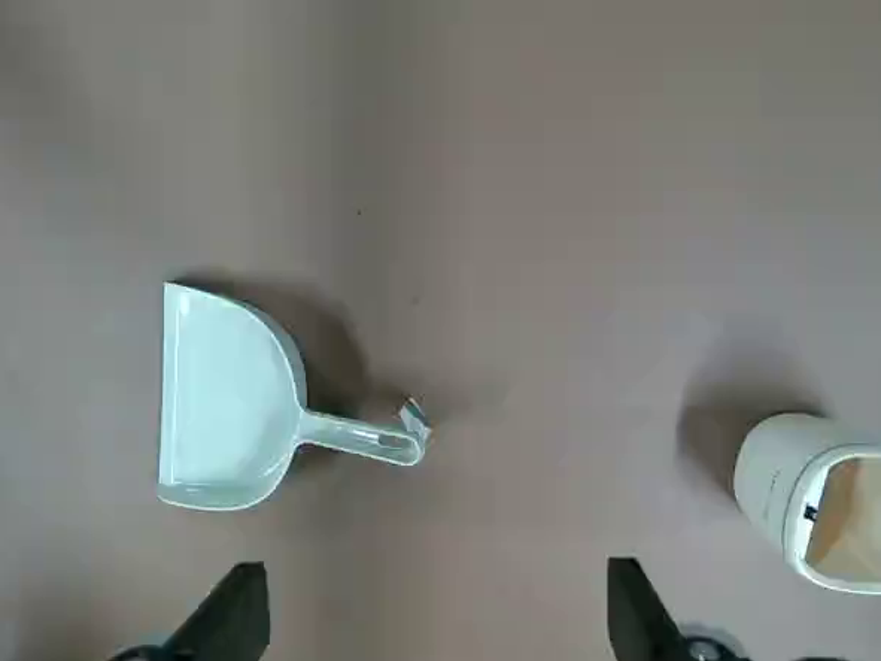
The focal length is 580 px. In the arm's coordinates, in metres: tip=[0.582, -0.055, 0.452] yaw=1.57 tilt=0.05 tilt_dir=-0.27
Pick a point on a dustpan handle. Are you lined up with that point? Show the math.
Dustpan handle: pixel (385, 443)
Spot straight below the gripper: (473, 343)
Offset right in the image ≈ -0.087 m
Offset up in the image ≈ -0.094 m
Image right, in the arm's axes = (cos(yaw), sin(yaw)) = (cos(1.57), sin(1.57)) = (0.001, 1.000)
Image up, in the arm's axes = (-sin(yaw), cos(yaw)) = (-1.000, 0.001)
Move = offset right × image right + offset up × image up = -0.087 × (0.001, 1.000) + (-0.094) × (-1.000, 0.001) = (0.094, -0.087) m
Target = tip + move = (0.582, -0.055) + (0.094, -0.087) = (0.676, -0.142) m
Length of the move = √(0.094² + (-0.087)²) = 0.128 m
Lined up (within 0.02 m)? 0.128 ≥ 0.02, so no
